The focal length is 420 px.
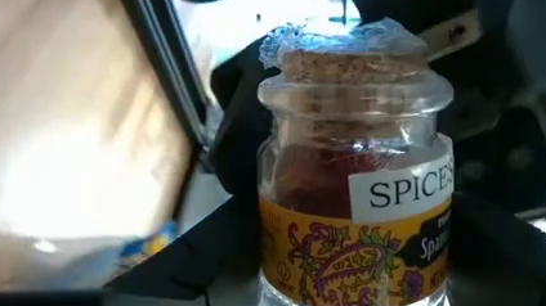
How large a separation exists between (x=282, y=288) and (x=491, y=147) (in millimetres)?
112

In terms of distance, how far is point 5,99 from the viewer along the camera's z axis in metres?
0.326

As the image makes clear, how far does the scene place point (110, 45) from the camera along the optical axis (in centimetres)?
44.7

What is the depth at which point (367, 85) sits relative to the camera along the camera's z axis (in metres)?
0.075

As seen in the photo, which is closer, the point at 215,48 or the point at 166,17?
the point at 166,17

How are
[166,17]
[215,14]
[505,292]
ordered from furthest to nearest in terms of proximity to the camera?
[215,14]
[166,17]
[505,292]

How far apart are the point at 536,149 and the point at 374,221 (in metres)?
0.110

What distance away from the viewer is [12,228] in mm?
343

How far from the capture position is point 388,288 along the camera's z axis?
8.0 centimetres

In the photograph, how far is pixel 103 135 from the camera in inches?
17.75

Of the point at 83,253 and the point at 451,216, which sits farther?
the point at 83,253

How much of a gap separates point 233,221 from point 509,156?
0.400ft

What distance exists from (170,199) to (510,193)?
1.731 feet

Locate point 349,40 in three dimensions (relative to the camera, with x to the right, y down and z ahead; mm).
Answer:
(15, -22, 79)

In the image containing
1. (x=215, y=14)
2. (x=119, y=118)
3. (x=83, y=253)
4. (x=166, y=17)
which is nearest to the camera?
(x=83, y=253)

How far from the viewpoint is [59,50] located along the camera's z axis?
14.82 inches

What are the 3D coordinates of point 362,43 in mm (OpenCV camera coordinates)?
(17, -21, 77)

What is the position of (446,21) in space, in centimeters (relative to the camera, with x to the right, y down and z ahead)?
(5.8, -4.4, 13.4)

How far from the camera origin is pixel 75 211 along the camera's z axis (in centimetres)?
41.5

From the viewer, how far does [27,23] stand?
0.338m

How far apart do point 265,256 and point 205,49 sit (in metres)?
0.659

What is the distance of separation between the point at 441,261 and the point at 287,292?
0.032 metres

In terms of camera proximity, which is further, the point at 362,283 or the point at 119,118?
the point at 119,118
